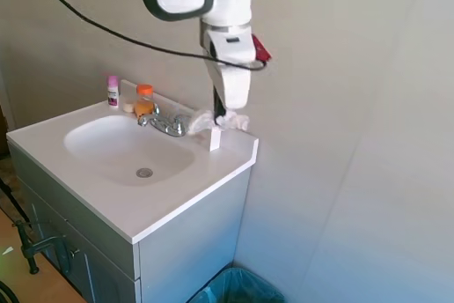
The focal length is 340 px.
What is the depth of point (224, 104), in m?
0.583
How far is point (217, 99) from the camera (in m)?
0.668
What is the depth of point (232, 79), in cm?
55.5
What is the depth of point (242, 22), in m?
0.549
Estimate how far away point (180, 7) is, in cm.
51.3
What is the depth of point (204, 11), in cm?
52.2
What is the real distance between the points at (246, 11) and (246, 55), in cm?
7.3
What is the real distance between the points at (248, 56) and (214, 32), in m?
0.072
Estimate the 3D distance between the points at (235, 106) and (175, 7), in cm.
18.2
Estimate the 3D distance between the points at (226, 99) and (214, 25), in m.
0.120
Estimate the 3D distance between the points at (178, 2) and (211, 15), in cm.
6.4
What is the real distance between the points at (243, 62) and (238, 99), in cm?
6.2
